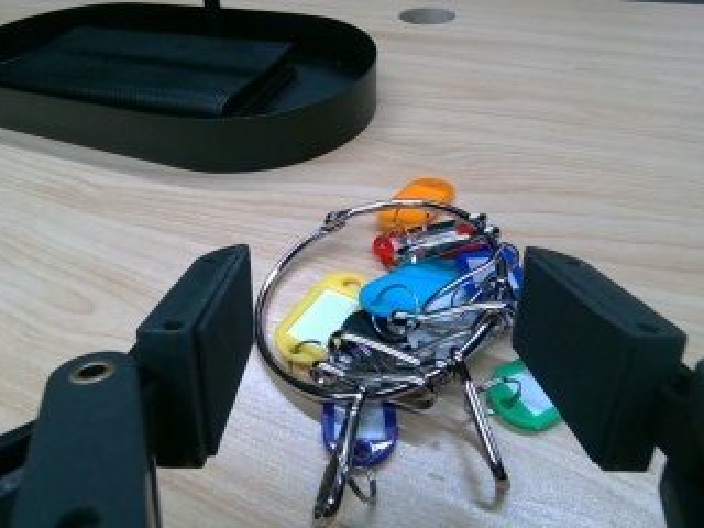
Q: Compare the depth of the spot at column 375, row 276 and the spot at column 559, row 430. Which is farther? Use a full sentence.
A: Out of the spot at column 375, row 276 and the spot at column 559, row 430, the one further from the camera is the spot at column 375, row 276.
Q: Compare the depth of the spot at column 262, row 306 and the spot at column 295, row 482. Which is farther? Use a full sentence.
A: Out of the spot at column 262, row 306 and the spot at column 295, row 482, the one further from the camera is the spot at column 262, row 306.
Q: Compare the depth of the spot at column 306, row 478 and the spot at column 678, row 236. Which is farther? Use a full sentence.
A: Out of the spot at column 306, row 478 and the spot at column 678, row 236, the one further from the camera is the spot at column 678, row 236.
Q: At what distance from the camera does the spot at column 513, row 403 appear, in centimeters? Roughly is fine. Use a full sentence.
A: In camera coordinates, the spot at column 513, row 403 has a depth of 14 cm.
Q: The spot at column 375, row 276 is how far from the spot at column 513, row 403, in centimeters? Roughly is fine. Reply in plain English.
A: Straight-line distance, the spot at column 513, row 403 to the spot at column 375, row 276: 7 cm.
